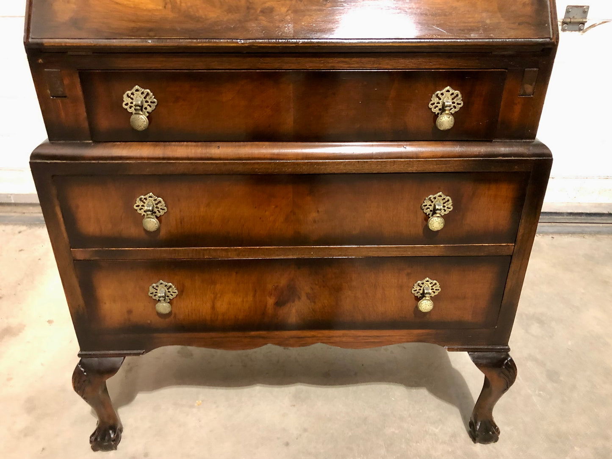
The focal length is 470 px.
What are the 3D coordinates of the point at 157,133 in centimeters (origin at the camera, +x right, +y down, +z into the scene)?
(-32, -20, 99)

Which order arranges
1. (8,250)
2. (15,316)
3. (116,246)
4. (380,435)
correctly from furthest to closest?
1. (8,250)
2. (15,316)
3. (380,435)
4. (116,246)

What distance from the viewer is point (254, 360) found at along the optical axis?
1.62m

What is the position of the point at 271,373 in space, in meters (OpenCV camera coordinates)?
(-0.12, 0.49, 1.57)

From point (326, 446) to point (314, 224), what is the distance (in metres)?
0.69

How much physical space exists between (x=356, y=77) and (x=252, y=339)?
69 centimetres

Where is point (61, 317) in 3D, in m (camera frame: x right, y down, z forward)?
(-0.93, 0.33, 1.78)

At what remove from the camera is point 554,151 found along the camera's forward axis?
2160 millimetres

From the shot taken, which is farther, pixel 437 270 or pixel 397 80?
pixel 437 270

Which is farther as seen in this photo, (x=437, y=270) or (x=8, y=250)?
(x=8, y=250)

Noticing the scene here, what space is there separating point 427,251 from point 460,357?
73 centimetres

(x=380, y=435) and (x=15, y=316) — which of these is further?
(x=15, y=316)

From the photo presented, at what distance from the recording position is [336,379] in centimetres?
155

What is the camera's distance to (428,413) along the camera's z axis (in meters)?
1.43

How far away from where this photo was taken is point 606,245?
2.24 m

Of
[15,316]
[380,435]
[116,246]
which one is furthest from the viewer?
[15,316]

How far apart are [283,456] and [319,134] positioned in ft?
2.97

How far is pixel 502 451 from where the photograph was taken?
132cm

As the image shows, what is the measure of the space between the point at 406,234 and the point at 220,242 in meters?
0.43

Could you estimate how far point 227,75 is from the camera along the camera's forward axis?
94 cm

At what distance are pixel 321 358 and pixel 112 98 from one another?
42.7 inches

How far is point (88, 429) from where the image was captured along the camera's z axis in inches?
54.1

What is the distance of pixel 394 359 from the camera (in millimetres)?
1625
